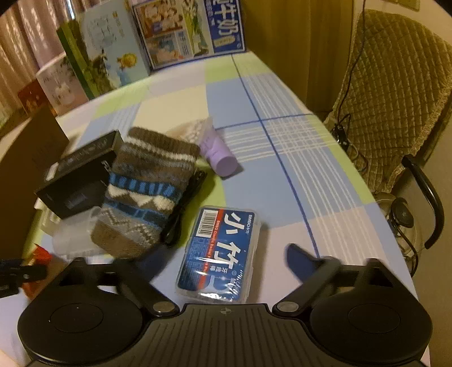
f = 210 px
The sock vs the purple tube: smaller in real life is the purple tube.
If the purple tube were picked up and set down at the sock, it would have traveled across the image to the left.
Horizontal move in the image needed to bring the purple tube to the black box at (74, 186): left.
